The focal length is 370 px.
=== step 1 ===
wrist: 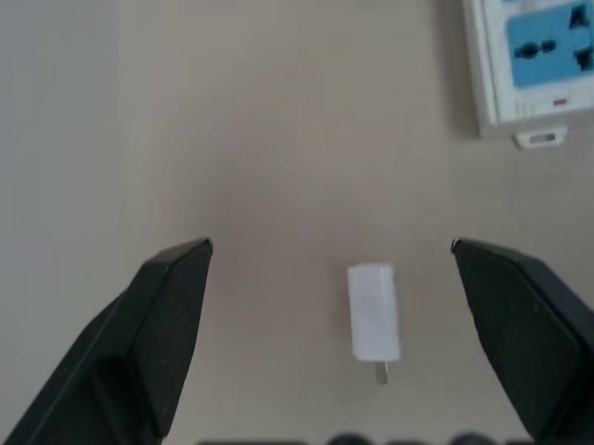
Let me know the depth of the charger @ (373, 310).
Roughly 7 inches from the viewpoint.

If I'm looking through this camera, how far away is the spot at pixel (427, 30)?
It's roughly 8 inches from the lens.

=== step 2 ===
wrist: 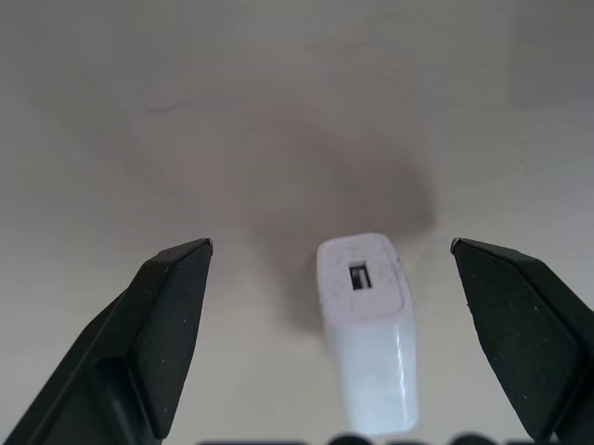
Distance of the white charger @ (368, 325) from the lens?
About 3 inches from the camera.

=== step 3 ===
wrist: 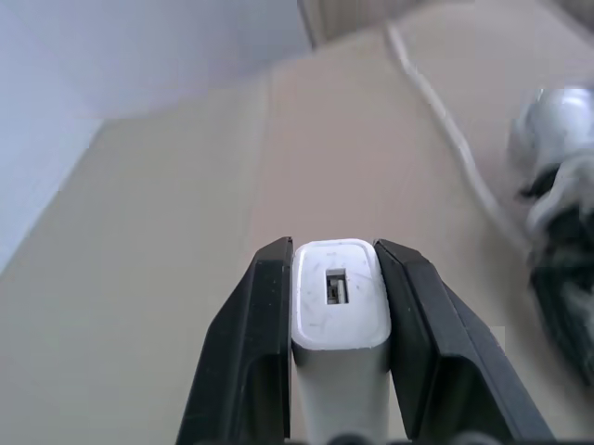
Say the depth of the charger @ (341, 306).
3 inches from the camera.

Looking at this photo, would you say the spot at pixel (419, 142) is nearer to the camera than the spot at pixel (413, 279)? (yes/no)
No

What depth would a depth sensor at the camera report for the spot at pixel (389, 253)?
It's about 3 inches away.

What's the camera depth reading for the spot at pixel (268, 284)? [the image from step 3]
Somewhere near 3 inches.

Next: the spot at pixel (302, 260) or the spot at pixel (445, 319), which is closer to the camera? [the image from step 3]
The spot at pixel (445, 319).

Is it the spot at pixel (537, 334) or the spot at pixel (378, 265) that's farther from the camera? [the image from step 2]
The spot at pixel (378, 265) is further away.

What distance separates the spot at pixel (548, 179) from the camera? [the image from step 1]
7 inches from the camera.

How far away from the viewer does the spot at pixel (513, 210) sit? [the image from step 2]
Estimated at 4 inches.

